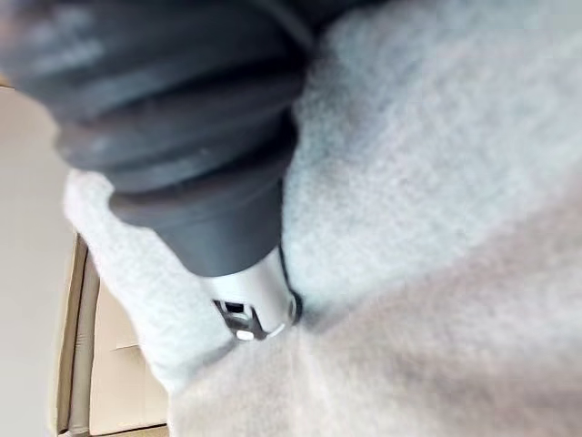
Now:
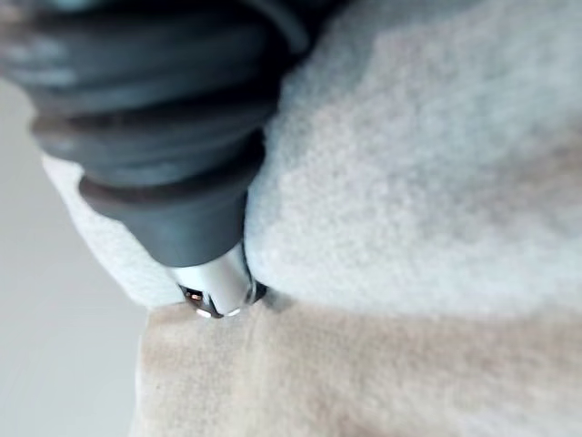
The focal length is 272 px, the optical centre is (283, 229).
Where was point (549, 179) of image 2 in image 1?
out of view
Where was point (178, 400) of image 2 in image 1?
out of view
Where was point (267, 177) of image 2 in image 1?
moved
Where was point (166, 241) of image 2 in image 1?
moved
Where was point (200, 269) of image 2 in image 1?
moved
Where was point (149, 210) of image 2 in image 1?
moved
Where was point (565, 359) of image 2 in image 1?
out of view
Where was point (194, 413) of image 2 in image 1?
out of view
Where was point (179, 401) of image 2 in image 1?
out of view
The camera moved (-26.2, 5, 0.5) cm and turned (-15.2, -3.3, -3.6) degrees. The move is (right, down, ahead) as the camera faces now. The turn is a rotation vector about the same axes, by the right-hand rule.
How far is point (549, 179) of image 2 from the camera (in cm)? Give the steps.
Match in image 1: out of view, so can't triangulate
Estimated depth ≈ 4.2 cm
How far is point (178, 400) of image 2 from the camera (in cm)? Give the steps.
Match in image 1: out of view, so can't triangulate
Estimated depth ≈ 9.5 cm
